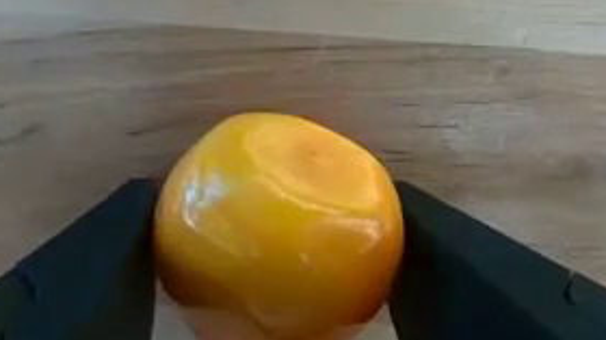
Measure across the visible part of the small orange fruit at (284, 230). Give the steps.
True size ≈ 3.0 cm
Endpoints: (182, 313), (374, 157)
Apparent size = √((374 - 182)² + (313 - 157)²) = 247 px
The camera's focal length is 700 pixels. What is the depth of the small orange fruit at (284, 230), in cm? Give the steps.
Distance = focal length · true size / apparent size = 700 · 3.0 / 247 = 8.5 cm
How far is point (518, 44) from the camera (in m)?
0.10
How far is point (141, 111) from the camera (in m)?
0.11
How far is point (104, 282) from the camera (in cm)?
7.2
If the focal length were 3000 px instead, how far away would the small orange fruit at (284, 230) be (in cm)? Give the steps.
Distance = focal length · true size / apparent size = 3000 · 3.0 / 247 = 36.4 cm
